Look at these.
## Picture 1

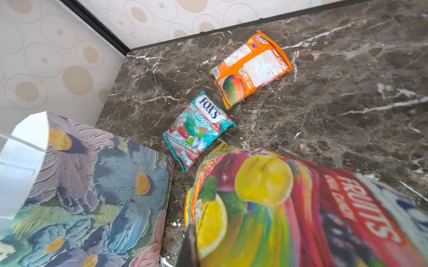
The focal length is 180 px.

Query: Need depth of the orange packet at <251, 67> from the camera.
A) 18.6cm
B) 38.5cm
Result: B)
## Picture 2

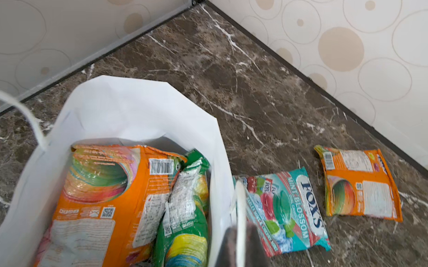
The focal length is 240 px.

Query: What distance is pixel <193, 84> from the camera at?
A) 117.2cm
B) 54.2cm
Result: B)
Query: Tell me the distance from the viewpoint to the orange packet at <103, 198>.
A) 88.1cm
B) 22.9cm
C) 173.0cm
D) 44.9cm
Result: B)
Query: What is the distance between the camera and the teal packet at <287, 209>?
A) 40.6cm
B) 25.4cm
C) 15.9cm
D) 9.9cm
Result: A)
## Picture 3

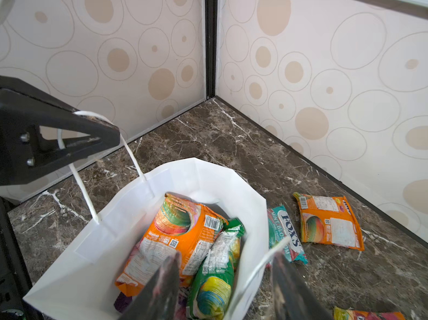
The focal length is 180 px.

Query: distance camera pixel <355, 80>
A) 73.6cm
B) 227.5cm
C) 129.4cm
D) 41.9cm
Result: D)
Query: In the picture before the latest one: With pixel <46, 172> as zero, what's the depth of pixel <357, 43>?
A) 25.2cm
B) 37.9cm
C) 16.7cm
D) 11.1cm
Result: A)
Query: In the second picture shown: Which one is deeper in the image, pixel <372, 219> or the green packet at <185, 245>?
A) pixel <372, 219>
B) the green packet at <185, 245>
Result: A)
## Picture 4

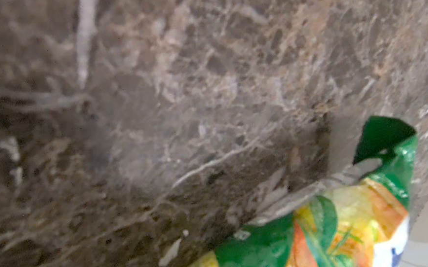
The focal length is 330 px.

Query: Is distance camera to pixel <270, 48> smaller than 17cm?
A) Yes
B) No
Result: A)
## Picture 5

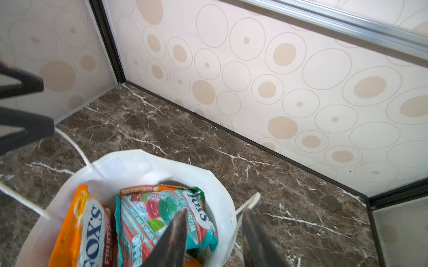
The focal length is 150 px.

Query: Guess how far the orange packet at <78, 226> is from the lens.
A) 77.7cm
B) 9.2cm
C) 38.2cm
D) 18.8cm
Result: D)
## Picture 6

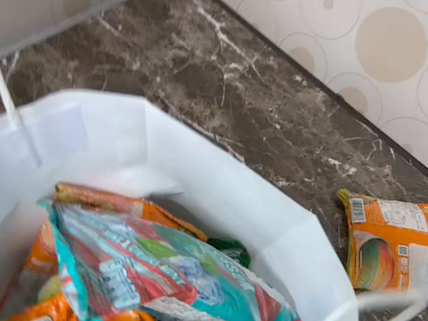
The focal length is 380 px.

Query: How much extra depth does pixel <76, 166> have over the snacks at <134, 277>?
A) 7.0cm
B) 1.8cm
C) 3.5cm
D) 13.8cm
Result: A)
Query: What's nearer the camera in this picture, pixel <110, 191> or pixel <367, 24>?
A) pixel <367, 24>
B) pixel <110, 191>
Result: B)
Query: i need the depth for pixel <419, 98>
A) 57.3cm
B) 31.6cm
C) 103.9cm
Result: A)
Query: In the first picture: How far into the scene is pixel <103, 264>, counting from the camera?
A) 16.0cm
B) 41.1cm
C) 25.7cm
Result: C)
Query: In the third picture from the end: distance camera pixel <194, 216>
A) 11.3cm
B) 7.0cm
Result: A)
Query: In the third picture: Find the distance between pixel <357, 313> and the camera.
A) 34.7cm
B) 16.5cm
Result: A)
